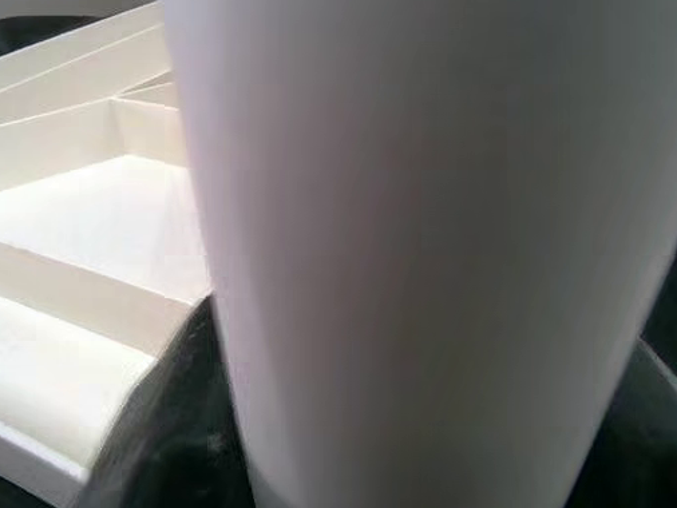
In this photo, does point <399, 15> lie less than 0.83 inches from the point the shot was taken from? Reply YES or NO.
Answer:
NO.
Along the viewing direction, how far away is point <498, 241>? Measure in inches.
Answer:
2.0 inches.
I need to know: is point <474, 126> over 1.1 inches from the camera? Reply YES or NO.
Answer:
YES.
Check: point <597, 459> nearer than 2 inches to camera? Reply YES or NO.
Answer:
NO.
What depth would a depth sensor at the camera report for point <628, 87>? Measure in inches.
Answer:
1.8 inches.
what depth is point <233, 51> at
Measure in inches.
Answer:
1.9 inches.
